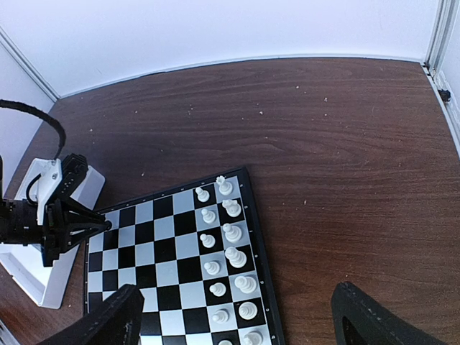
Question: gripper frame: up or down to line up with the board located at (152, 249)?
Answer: Down

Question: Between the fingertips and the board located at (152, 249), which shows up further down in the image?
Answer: The fingertips

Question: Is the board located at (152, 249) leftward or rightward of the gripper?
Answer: Left

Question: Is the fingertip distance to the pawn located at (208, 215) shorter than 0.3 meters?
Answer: Yes

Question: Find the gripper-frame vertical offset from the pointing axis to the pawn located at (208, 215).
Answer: 0.081 meters down

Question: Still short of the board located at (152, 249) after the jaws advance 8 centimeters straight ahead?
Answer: Yes

